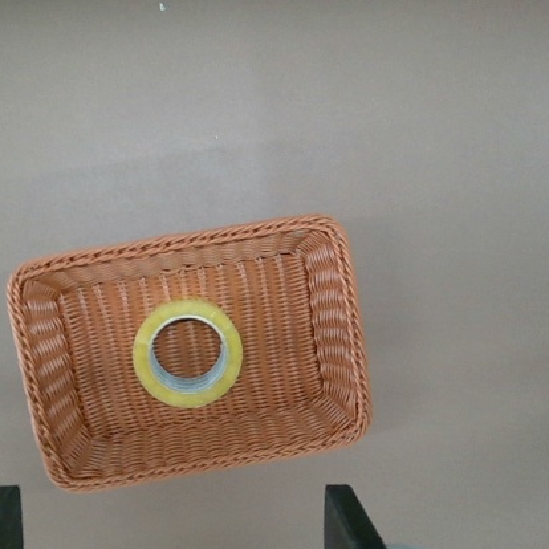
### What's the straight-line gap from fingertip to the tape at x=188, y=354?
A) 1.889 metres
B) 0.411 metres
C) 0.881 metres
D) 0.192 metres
B) 0.411 metres

